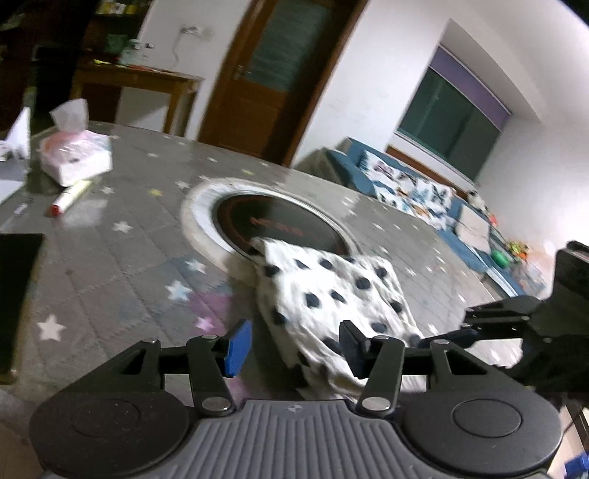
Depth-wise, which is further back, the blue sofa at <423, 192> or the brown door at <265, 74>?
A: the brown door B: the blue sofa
B
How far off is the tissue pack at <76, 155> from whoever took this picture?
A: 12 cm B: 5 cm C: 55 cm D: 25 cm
D
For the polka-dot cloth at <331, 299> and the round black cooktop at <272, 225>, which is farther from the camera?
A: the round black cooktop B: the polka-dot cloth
A
